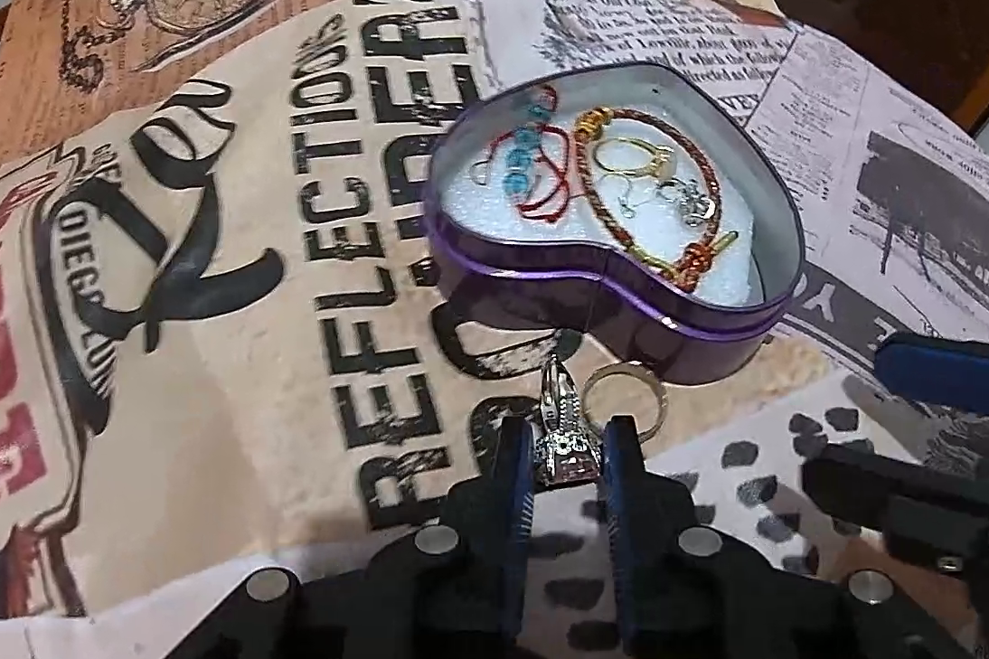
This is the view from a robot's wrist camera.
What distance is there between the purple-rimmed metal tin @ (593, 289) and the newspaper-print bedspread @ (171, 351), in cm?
The purple-rimmed metal tin @ (593, 289) and the newspaper-print bedspread @ (171, 351) are 11.0cm apart.
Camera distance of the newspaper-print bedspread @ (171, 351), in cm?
The estimated depth of the newspaper-print bedspread @ (171, 351) from the camera is 11.4cm.
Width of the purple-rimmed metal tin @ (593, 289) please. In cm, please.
The physical width of the purple-rimmed metal tin @ (593, 289) comes out to 9.9cm.
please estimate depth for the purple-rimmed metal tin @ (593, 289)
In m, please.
Looking through the camera, the purple-rimmed metal tin @ (593, 289) is about 0.131m away.
